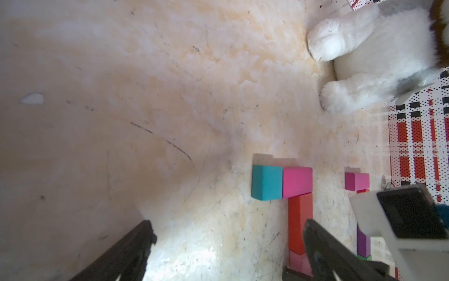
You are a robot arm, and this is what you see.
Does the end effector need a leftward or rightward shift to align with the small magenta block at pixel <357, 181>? For the small magenta block at pixel <357, 181>, it's right.
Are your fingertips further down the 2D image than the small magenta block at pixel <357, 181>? Yes.
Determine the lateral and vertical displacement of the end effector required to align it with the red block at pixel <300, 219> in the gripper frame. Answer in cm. The in-plane displacement from the gripper axis to the red block at pixel <300, 219> amounts to 8.3 cm to the right and 6.7 cm down.
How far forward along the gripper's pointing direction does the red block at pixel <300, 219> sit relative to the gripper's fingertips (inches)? That'd be 2.3 in.
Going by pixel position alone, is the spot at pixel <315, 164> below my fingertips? No.
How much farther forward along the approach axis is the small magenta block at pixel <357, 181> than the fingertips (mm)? That'd be 160 mm.
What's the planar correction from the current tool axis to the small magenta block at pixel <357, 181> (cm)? To center the small magenta block at pixel <357, 181> on the tool axis, the gripper moves 23.8 cm to the right and 10.5 cm down.
